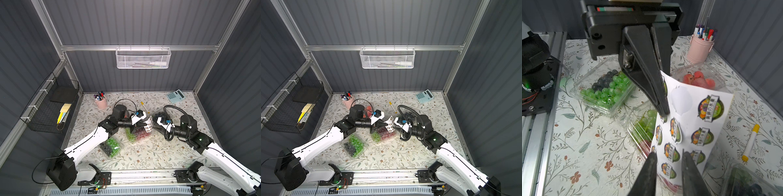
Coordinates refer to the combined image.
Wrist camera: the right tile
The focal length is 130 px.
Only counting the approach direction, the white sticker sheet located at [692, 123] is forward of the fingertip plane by 0.018 m.
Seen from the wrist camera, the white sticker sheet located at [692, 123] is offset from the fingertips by 0.016 m to the right.
